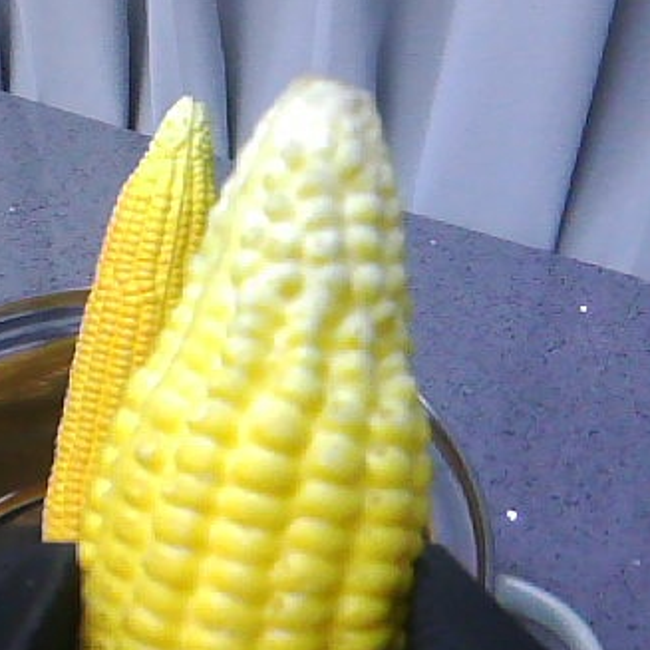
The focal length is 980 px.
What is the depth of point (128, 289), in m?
0.342
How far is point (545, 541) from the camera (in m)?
0.462
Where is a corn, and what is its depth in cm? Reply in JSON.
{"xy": [257, 509], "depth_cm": 10.1}
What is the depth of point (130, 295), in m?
0.342
